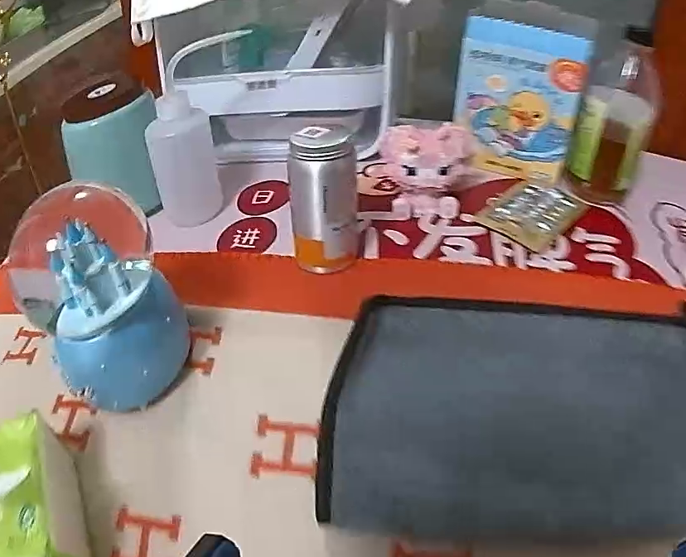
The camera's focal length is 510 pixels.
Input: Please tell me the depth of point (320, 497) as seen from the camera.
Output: 24.9 centimetres
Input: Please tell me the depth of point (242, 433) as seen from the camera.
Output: 31.8 centimetres
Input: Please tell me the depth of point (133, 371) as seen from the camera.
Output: 31.5 centimetres
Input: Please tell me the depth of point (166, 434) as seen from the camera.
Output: 32.1 centimetres
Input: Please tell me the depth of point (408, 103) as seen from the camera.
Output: 59.8 centimetres
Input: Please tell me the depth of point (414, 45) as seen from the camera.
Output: 56.3 centimetres
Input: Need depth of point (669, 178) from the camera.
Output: 56.3 centimetres
